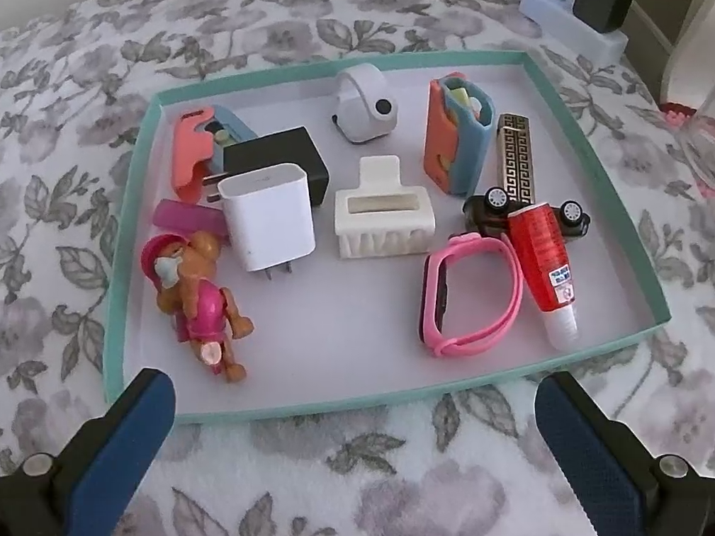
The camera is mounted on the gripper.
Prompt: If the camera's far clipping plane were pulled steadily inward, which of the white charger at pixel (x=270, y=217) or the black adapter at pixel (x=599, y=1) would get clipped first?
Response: the black adapter

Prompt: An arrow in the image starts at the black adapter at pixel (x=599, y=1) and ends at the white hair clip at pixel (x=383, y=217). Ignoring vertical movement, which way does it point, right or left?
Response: left

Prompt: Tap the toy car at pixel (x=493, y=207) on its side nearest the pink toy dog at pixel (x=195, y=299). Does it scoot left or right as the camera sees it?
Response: right

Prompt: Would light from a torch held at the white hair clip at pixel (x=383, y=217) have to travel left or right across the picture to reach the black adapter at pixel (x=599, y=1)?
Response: right

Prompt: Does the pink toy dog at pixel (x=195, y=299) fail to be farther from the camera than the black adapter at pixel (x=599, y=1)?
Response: yes

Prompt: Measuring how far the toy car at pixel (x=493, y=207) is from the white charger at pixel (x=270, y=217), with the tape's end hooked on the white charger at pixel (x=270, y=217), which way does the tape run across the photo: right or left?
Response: right

